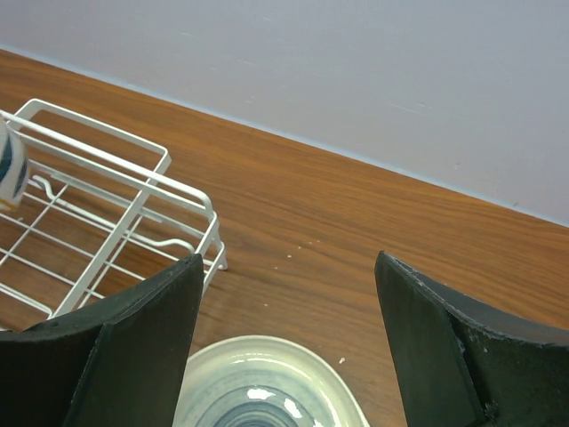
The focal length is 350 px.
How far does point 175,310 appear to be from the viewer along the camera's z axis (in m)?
0.11

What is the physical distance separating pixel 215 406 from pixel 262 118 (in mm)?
310

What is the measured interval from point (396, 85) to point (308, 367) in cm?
26.7

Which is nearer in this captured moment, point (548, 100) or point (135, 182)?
point (135, 182)

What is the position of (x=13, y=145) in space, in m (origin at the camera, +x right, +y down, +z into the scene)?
(-0.159, -0.042, 0.197)

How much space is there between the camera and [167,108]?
0.44 metres

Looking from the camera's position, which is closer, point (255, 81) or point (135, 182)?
point (135, 182)

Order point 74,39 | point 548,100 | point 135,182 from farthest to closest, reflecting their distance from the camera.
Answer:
point 74,39 > point 548,100 > point 135,182

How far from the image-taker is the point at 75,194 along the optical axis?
0.38m

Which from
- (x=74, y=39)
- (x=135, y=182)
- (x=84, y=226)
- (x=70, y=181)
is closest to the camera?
(x=135, y=182)

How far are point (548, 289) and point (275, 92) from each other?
1.165ft

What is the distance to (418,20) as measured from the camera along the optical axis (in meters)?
0.27

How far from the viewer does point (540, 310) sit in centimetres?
34.5

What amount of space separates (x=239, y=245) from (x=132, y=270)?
107 millimetres

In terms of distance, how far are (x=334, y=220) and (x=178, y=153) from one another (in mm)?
200

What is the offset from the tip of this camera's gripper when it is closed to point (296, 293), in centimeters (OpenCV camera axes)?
(0.6, 5.4, 19.3)

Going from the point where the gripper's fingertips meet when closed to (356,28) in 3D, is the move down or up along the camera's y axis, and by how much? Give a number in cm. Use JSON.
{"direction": "up", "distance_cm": 17.9}

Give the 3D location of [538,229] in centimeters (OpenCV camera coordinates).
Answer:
(27.7, 1.2, 38.8)

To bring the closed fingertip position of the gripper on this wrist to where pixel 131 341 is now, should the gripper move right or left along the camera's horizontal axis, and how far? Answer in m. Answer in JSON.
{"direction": "left", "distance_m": 0.037}

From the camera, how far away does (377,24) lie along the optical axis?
0.28 meters

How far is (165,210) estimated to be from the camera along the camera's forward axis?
14.78 inches

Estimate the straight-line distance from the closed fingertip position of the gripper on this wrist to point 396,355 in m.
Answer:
0.06

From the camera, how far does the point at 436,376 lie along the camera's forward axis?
0.09 metres

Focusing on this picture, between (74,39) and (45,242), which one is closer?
(45,242)

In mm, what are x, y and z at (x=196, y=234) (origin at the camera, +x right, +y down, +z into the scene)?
(-86, 14, 313)

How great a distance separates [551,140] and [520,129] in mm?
30

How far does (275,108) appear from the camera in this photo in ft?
1.33
